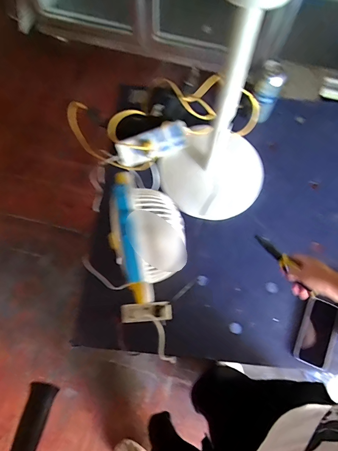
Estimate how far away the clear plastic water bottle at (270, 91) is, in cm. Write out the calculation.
Opposite edges: (281, 64), (258, 121)
True span ≈ 17.2 cm
Span in the image = √((281 − 258)² + (121 − 64)²) = 61 px
Focal length ≈ 310 px
Distance = focal length × true span ÷ span in the image = 310 × 17.2 ÷ 61 = 87.4 cm
